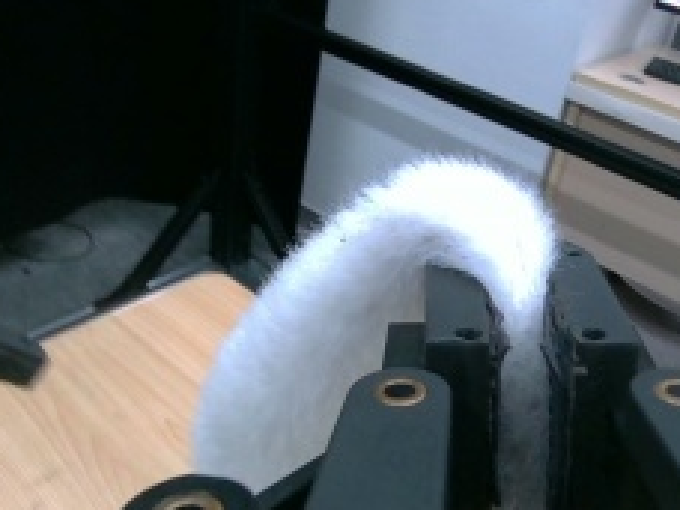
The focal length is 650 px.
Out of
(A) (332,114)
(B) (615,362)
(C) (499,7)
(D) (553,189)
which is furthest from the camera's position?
(A) (332,114)

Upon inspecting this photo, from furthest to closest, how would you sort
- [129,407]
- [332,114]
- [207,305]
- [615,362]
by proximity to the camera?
[332,114]
[207,305]
[129,407]
[615,362]

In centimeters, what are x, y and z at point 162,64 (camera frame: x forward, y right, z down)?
(176.0, -44.5, -49.3)

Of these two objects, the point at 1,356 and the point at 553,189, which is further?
the point at 553,189

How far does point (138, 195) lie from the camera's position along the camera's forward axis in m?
1.96

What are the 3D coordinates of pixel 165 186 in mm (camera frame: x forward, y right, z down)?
(2005, -496, -202)

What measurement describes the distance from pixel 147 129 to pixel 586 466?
1890 mm

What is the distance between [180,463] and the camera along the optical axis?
56.9cm

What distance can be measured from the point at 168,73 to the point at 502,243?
5.938ft

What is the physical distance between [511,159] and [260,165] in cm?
68.1

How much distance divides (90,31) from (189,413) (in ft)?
4.08

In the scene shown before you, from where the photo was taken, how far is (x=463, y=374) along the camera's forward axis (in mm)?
79

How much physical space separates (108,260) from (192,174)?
35.1 centimetres

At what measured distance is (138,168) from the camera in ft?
6.26

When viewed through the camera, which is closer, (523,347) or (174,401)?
(523,347)

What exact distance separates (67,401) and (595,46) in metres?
1.21

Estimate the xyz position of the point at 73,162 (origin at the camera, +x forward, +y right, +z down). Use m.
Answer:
(1.766, -0.660, -0.235)

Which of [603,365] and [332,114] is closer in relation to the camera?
[603,365]

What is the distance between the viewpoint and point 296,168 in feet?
5.84

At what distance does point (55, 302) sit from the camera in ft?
5.63

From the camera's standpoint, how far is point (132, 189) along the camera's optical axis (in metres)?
1.94

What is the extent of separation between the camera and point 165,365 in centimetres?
66.6

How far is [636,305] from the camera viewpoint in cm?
187.8
